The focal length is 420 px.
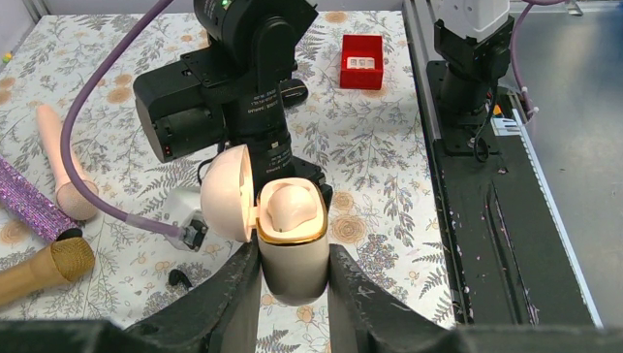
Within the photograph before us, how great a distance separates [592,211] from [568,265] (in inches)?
3.54

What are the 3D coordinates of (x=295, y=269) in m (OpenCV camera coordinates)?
(-0.004, 0.026, 0.114)

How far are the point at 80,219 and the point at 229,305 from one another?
48.8 centimetres

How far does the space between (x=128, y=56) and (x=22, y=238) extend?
371mm

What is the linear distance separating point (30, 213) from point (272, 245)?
47.8 cm

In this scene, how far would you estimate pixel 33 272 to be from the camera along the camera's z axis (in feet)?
1.390

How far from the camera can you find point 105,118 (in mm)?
629

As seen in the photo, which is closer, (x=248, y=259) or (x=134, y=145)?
(x=248, y=259)

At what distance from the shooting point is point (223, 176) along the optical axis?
12.0 cm

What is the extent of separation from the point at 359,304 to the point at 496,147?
0.540 meters

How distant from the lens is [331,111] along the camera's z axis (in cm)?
63.0

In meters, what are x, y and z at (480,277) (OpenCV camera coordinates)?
(0.184, 0.111, 0.453)

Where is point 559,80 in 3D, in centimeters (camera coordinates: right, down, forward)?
(38.3, -14.7, 66.0)

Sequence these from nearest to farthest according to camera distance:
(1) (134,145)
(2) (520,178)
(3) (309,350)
(3) (309,350) → (2) (520,178) → (1) (134,145)

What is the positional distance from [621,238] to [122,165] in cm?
62.9

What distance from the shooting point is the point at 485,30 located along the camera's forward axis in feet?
1.583

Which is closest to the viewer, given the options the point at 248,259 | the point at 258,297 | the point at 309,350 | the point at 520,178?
the point at 309,350

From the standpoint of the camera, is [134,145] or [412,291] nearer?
[412,291]

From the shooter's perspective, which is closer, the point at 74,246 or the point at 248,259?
the point at 248,259

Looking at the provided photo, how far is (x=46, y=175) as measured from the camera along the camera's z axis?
1.834 ft

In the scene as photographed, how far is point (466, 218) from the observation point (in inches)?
19.78

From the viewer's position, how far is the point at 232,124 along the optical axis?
1.187 feet

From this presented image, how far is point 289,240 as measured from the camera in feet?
0.395
